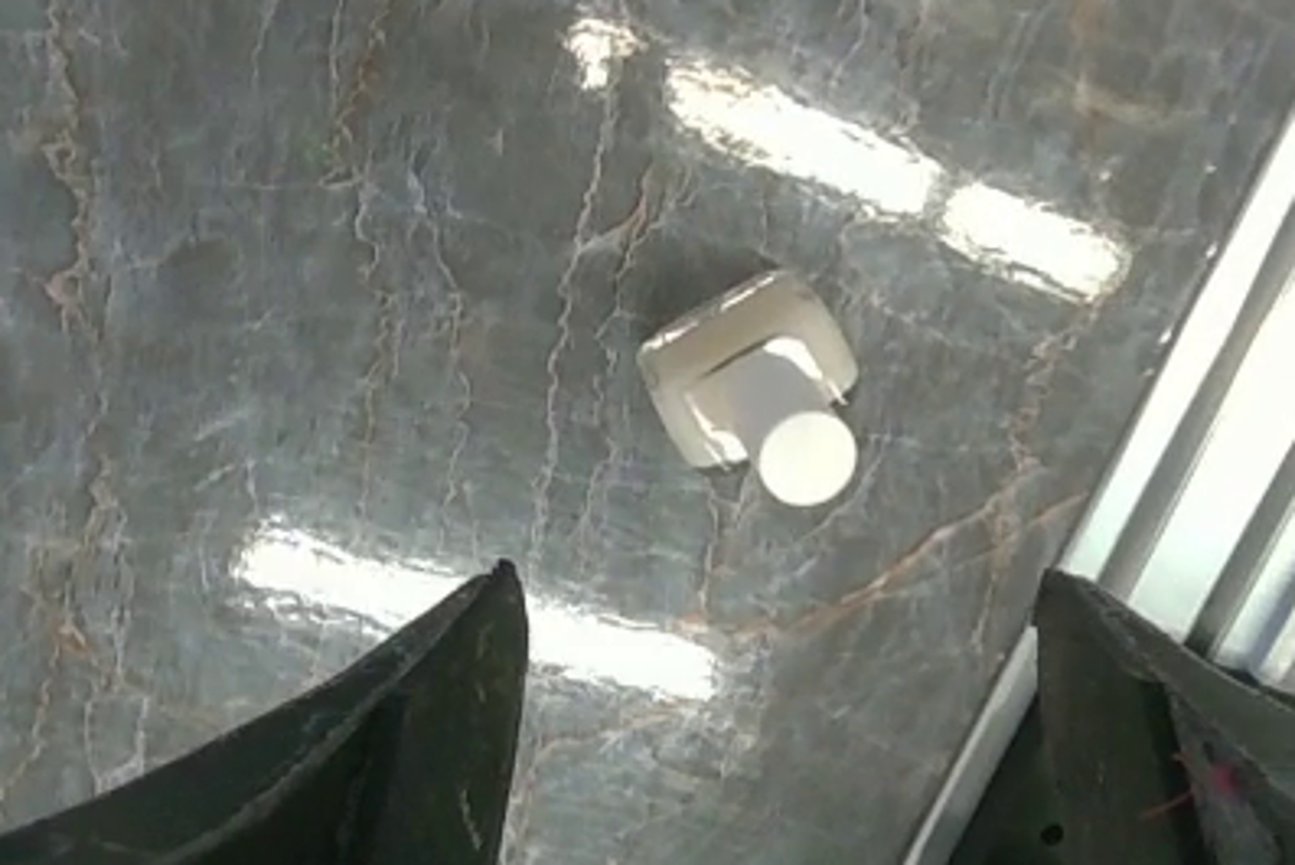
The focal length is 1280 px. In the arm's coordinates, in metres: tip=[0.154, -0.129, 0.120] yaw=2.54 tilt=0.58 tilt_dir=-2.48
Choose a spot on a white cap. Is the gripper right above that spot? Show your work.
White cap: at (807, 458)
Where the gripper would land: (694, 409)
Offset right in the picture ≈ 0.014 m
Offset up in the picture ≈ 0.001 m
Picture right, in the arm's axes = (cos(yaw), sin(yaw)) = (cos(2.54), sin(2.54)) = (-0.824, 0.566)
Picture up, in the arm's axes = (-sin(yaw), cos(yaw)) = (-0.566, -0.824)
Move = offset right * picture right + offset up * picture up = 0.014 * (-0.824, 0.566) + 0.001 * (-0.566, -0.824) = (-0.012, 0.007) m
New position = tip + move = (0.154, -0.129) + (-0.012, 0.007) = (0.142, -0.122) m
Distance to move = sqrt((-0.012)^2 + 0.007^2) = 0.014 m
Lined up (within 0.02 m)? 0.014 < 0.02, so yes
